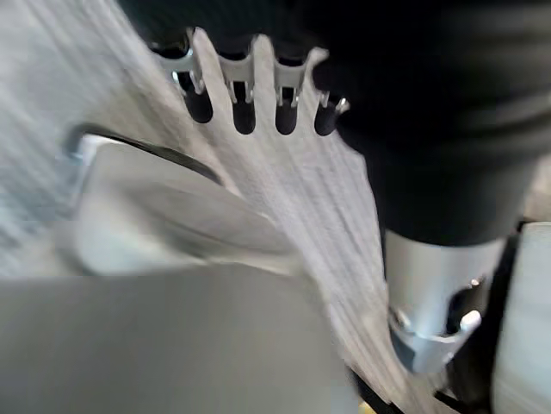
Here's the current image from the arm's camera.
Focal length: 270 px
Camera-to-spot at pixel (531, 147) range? 66 mm.
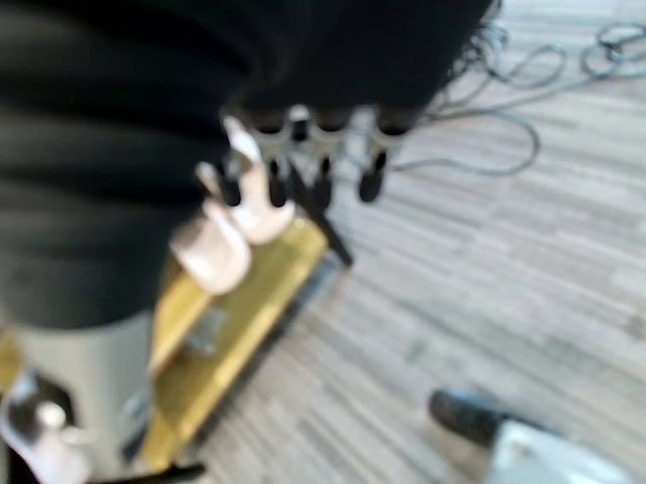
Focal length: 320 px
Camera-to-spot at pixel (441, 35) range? 73 mm.
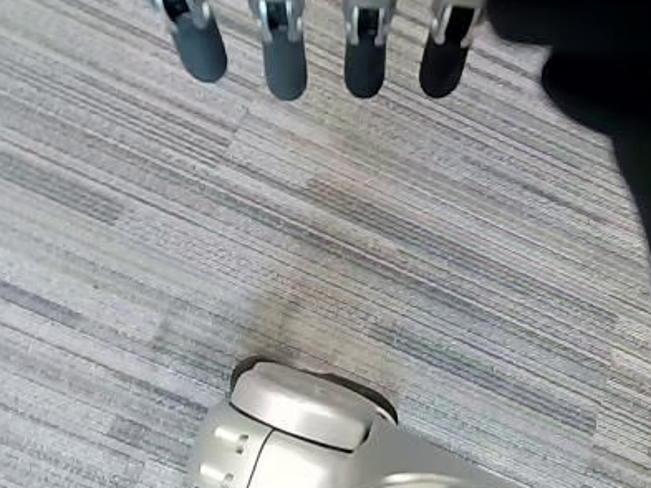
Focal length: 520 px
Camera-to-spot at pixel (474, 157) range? 723 mm.
